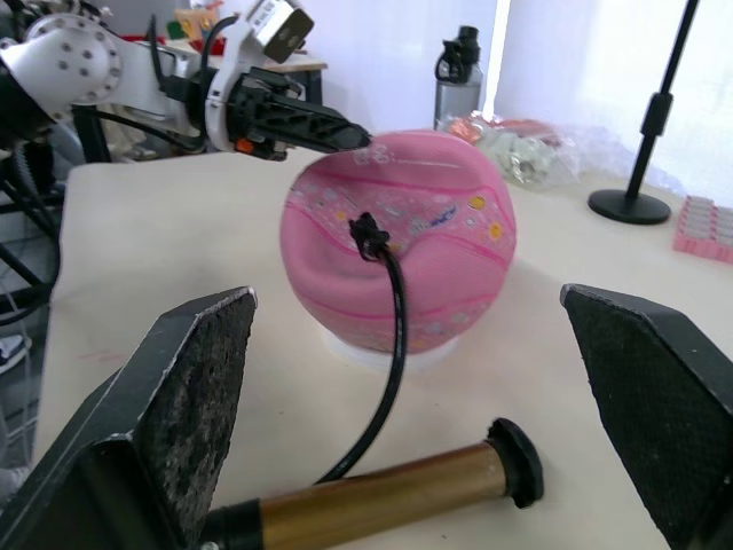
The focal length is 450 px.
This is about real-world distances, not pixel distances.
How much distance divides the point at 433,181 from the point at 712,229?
41.7cm

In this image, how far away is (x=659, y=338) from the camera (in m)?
0.070

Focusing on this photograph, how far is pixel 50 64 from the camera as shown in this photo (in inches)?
11.46

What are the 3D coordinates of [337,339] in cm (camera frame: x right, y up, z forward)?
(-2.3, -5.3, 35.4)

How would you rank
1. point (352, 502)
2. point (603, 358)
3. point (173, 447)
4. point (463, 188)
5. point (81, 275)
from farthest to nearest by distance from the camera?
1. point (81, 275)
2. point (463, 188)
3. point (352, 502)
4. point (603, 358)
5. point (173, 447)

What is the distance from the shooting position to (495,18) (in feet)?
2.887

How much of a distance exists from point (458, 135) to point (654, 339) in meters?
0.705

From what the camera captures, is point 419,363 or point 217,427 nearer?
point 217,427

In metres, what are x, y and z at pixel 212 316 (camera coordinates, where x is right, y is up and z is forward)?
(-0.027, -0.008, 0.078)

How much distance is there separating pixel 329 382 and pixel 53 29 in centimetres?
29.5

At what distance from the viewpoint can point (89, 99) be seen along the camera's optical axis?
31.0 centimetres

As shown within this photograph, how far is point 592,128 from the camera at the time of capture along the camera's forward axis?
64.6 cm

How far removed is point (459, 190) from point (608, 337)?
0.204 metres

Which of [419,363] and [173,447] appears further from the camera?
[419,363]

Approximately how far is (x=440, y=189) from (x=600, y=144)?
0.495 meters

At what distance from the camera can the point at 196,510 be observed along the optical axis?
2.74 inches

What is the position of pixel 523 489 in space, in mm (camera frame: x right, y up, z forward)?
(82, -113, 232)

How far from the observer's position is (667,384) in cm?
6.8

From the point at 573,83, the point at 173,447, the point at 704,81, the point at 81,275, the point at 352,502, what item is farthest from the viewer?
the point at 573,83

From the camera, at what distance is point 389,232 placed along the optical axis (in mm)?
284

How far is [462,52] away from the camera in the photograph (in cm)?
77.1

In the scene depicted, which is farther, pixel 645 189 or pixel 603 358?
pixel 645 189

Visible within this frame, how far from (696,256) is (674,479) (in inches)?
20.39
